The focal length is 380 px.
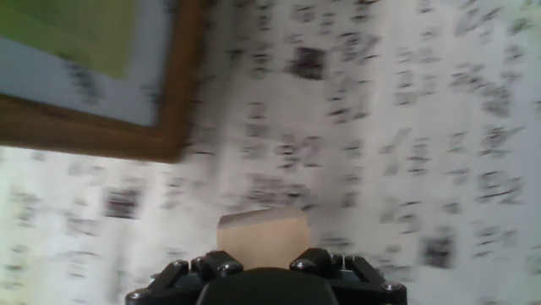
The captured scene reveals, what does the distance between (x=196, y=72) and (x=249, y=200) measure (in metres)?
0.125

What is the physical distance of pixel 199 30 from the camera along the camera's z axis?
1.130 ft

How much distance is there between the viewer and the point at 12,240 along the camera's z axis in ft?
1.118

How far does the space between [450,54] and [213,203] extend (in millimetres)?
251

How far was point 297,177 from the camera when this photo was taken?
33.8 cm

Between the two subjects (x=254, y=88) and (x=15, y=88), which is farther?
(x=254, y=88)

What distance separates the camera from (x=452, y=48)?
347 mm

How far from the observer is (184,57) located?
329mm

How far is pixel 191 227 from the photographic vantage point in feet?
1.100

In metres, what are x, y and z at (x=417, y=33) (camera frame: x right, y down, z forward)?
(0.131, -0.105, 0.349)

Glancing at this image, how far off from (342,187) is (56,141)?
0.223m

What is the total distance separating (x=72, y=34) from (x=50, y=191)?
0.562ft

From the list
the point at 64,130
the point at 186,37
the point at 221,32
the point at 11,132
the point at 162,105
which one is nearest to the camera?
the point at 11,132

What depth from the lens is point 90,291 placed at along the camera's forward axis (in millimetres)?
334

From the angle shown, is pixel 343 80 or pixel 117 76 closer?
pixel 117 76

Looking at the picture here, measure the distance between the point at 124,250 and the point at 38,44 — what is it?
0.191 metres

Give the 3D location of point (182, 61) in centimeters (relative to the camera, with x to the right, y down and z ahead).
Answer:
(-7.8, -7.5, 32.7)

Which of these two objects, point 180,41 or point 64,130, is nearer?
point 64,130

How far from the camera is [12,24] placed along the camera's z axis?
19.8cm

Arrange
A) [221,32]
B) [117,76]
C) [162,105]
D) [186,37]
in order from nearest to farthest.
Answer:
1. [117,76]
2. [162,105]
3. [186,37]
4. [221,32]

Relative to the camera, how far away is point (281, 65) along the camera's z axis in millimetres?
345

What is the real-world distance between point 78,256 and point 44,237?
1.38 inches

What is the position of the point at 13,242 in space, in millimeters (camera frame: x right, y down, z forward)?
(-231, 83, 341)
